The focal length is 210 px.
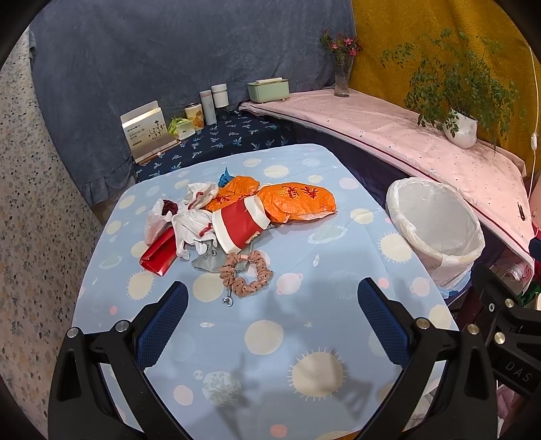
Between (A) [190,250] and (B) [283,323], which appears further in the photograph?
(A) [190,250]

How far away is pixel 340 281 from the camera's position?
282mm

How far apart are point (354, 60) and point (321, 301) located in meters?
1.365

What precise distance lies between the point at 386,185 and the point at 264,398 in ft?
2.561

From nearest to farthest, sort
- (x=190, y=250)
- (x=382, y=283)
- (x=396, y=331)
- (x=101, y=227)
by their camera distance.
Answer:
(x=396, y=331) → (x=382, y=283) → (x=190, y=250) → (x=101, y=227)

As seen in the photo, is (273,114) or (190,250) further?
(273,114)

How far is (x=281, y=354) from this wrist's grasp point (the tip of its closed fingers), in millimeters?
157

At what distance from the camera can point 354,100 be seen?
962 millimetres

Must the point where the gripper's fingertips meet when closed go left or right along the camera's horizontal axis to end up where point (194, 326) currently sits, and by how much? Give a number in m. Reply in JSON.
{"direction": "left", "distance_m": 0.108}

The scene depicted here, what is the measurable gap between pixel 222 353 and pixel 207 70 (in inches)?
44.56

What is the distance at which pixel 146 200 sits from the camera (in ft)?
1.633

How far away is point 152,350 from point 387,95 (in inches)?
55.73

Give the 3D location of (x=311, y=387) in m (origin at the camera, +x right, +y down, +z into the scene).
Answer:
(0.047, 0.196, 0.181)

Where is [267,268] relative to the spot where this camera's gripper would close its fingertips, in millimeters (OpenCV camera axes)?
(-5, 41, 183)

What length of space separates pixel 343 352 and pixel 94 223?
3.276ft

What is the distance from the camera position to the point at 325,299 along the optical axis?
0.266 metres

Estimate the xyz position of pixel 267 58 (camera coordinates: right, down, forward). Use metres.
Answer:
(-0.021, -0.902, 0.904)

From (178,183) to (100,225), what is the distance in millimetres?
584

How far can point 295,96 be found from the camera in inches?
39.79

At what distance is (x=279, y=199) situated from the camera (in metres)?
0.348

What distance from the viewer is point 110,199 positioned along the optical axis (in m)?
0.829

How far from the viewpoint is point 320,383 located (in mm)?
184

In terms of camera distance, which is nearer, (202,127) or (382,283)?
(382,283)

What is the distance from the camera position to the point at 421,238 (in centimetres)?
49.0

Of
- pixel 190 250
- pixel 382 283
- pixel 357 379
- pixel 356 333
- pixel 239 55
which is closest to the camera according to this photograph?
pixel 357 379

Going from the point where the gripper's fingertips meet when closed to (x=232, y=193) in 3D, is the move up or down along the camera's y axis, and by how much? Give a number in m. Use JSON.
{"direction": "up", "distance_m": 0.089}

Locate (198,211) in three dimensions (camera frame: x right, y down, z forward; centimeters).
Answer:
(-14.1, -1.6, 38.5)
